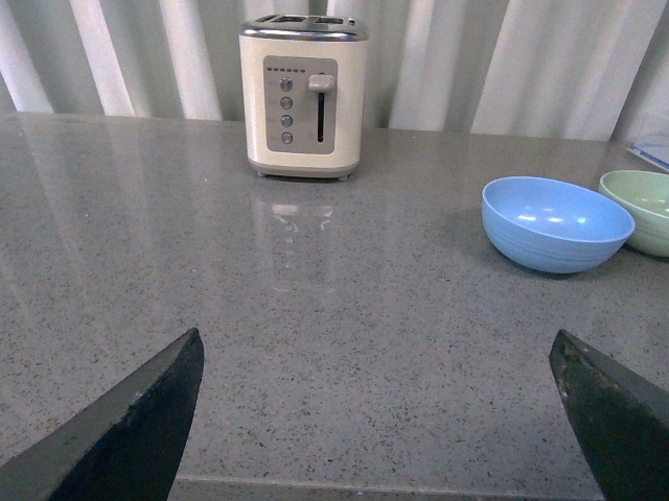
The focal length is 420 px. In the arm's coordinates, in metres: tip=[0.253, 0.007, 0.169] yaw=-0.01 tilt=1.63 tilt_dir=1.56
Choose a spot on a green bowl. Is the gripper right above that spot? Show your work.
Green bowl: at (640, 209)
Spot straight below the gripper: below the image
Error right in the image ~ 0.281 m
Error up in the image ~ 0.283 m
Image right, in the arm's axes = (cos(yaw), sin(yaw)) = (cos(-0.01), sin(-0.01)) = (1.000, -0.010)
Image up, in the arm's axes = (-sin(yaw), cos(yaw)) = (0.010, 1.000)
Move = error right * image right + error up * image up = 0.281 * (1.000, -0.010) + 0.283 * (0.010, 1.000) = (0.284, 0.280) m
Target = tip + move = (0.253, 0.007) + (0.284, 0.280) = (0.537, 0.287) m
Distance to move = sqrt(0.284**2 + 0.280**2) = 0.399 m
Lined up (within 0.02 m)? 0.399 >= 0.02, so no
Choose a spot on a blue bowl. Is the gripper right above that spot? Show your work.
Blue bowl: at (557, 222)
Spot straight below the gripper: below the image
Error right in the image ~ 0.228 m
Error up in the image ~ 0.318 m
Image right, in the arm's axes = (cos(yaw), sin(yaw)) = (cos(-0.01), sin(-0.01)) = (1.000, -0.010)
Image up, in the arm's axes = (-sin(yaw), cos(yaw)) = (0.010, 1.000)
Move = error right * image right + error up * image up = 0.228 * (1.000, -0.010) + 0.318 * (0.010, 1.000) = (0.231, 0.316) m
Target = tip + move = (0.253, 0.007) + (0.231, 0.316) = (0.484, 0.323) m
Distance to move = sqrt(0.231**2 + 0.316**2) = 0.391 m
Lined up (within 0.02 m)? 0.391 >= 0.02, so no
